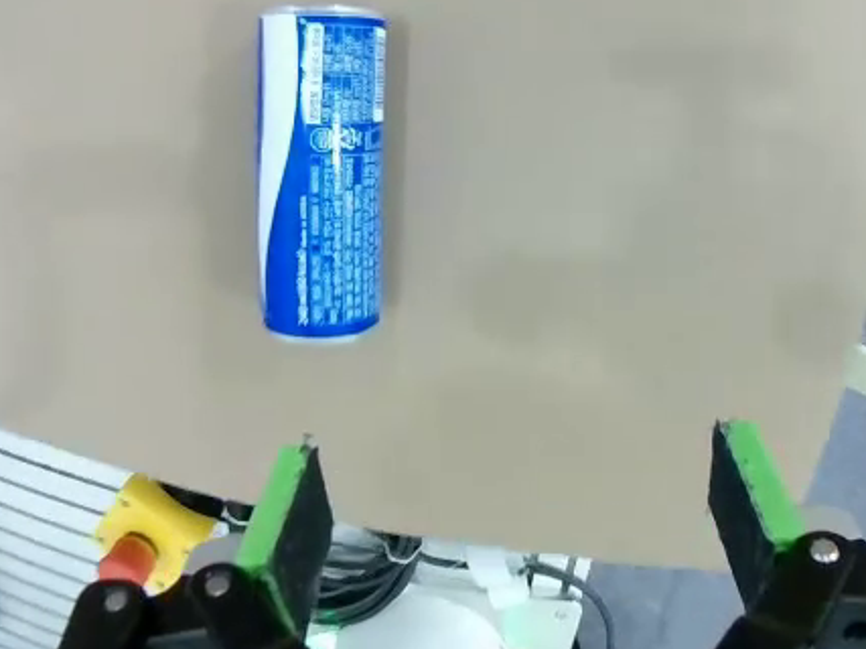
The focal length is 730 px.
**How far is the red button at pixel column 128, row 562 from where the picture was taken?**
42.1 cm

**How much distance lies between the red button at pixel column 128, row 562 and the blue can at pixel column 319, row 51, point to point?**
39.7 cm

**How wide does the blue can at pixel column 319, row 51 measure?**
4.9 cm

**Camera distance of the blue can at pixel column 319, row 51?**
25.9 cm

